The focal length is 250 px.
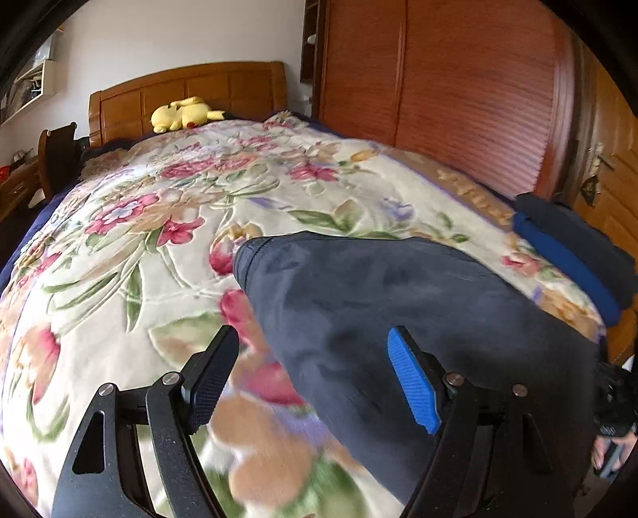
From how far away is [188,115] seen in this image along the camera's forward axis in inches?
43.21

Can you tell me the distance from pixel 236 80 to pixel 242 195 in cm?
141.8

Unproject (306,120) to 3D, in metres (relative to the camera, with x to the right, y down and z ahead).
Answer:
(-0.041, -0.928, 1.349)

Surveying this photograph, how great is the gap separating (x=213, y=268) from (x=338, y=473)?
287 millimetres

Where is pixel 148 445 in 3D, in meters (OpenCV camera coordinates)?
(-0.139, 0.150, 0.132)

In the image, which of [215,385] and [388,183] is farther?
[388,183]

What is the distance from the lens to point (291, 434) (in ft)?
0.542

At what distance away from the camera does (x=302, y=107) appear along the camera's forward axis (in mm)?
1630

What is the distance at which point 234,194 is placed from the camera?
1.658 ft

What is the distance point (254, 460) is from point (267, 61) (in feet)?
6.668

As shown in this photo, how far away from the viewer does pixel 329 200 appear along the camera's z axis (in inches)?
19.50

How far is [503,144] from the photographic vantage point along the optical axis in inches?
21.32

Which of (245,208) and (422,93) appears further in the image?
(422,93)

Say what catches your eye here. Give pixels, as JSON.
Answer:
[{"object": "folded dark trousers", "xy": [399, 311]}]

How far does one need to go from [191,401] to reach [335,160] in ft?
2.432

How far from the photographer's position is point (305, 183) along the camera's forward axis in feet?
1.843

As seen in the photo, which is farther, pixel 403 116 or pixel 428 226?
pixel 403 116

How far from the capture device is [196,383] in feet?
0.229
